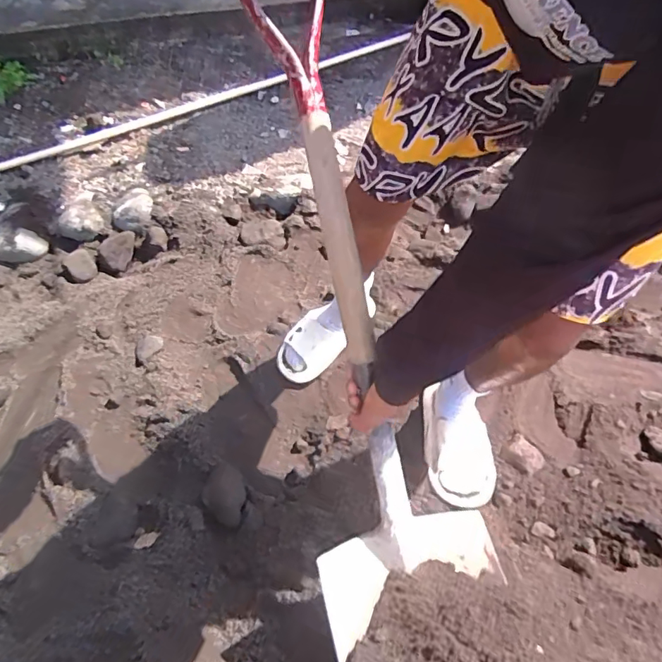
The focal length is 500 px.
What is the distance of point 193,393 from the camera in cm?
108.8

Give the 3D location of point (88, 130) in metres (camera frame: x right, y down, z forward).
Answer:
(-0.869, -0.719, 1.620)

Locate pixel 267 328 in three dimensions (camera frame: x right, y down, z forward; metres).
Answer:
(-0.159, -0.014, 1.197)

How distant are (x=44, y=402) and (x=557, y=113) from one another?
42.80 inches

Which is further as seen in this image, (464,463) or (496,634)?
(464,463)

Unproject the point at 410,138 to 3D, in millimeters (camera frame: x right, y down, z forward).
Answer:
(97, -243, 603)

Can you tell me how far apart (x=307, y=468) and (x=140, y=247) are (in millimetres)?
837

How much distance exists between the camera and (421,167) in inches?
25.42

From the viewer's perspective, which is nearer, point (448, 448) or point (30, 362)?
point (448, 448)

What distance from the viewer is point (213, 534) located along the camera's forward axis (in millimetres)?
909

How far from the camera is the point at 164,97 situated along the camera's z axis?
5.628ft

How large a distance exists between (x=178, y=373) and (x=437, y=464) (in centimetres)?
57.8

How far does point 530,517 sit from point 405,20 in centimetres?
195.5

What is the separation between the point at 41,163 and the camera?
151.4cm

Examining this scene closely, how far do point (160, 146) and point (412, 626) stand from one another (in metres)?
1.524

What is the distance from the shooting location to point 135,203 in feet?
4.695

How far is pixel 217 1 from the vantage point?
185.1 cm

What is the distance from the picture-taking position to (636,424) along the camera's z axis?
3.521 ft

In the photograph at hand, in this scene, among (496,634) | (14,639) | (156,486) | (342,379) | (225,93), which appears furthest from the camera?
(225,93)

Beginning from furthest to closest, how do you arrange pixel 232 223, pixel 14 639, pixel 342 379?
pixel 232 223 > pixel 342 379 > pixel 14 639

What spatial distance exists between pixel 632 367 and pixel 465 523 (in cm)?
69.6

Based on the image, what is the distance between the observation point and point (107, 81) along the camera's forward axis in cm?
176.8

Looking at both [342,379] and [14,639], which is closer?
[14,639]
